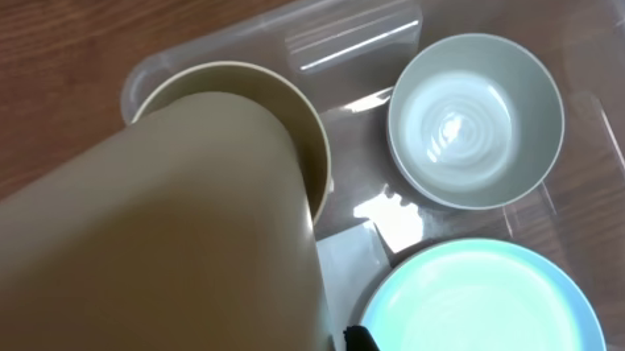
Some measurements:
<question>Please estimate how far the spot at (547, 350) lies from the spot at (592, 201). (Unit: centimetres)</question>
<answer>Best guess: 12.9 cm.</answer>
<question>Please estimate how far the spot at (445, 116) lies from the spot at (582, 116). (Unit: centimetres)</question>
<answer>Best guess: 9.5 cm.</answer>
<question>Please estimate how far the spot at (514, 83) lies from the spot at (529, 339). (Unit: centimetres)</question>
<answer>Best guess: 19.7 cm.</answer>
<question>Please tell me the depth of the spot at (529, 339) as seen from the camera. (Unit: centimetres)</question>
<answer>About 31.8 cm.</answer>
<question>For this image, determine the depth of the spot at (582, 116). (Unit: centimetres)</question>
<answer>Roughly 28.0 cm.</answer>
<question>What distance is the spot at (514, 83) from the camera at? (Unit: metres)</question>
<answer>Looks like 0.308 m.</answer>
